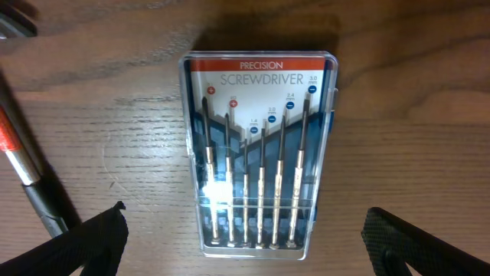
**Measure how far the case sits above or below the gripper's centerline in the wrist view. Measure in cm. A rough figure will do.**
4cm up

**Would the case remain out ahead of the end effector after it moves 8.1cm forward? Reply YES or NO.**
NO

